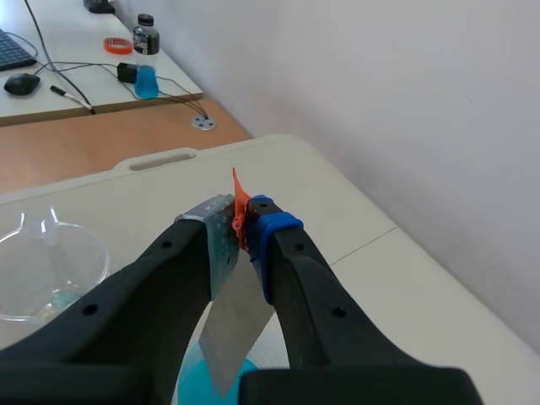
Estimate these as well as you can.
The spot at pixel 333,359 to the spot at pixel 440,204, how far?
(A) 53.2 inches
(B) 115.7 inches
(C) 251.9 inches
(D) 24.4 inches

(D)

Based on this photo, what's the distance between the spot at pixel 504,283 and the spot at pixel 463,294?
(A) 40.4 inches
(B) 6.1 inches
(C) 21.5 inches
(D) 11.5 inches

(B)

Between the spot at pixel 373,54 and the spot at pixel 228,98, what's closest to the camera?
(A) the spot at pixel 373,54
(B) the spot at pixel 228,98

(A)

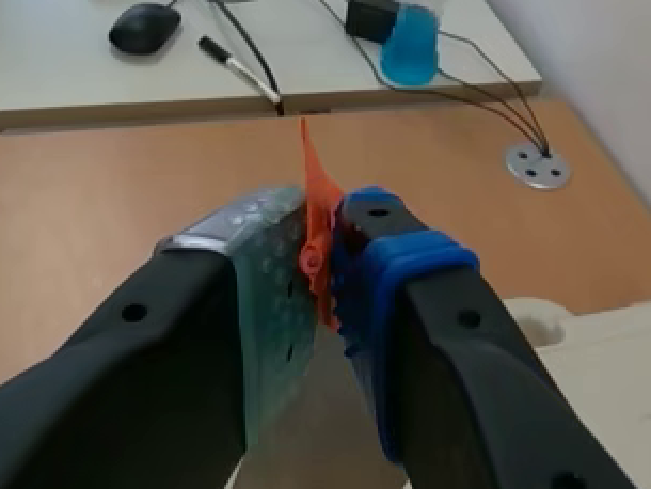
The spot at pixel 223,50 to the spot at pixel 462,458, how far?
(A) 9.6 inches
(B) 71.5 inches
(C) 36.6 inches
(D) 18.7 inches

(C)

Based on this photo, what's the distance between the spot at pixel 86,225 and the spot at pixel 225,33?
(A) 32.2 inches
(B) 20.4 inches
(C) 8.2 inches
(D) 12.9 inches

(D)

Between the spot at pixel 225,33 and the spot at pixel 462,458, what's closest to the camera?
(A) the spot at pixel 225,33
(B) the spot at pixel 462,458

(B)

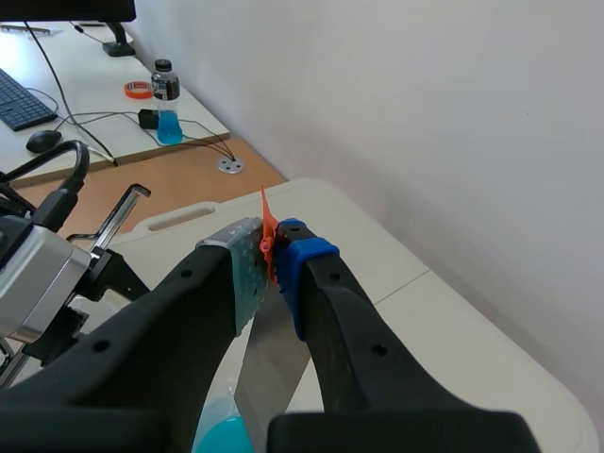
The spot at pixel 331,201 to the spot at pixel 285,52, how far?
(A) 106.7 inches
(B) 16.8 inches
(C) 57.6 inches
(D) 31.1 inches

(B)

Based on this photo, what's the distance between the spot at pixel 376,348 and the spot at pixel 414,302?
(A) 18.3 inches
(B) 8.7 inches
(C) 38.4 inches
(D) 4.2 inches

(A)

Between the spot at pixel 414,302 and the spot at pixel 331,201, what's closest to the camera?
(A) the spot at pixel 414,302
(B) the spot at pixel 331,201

(A)

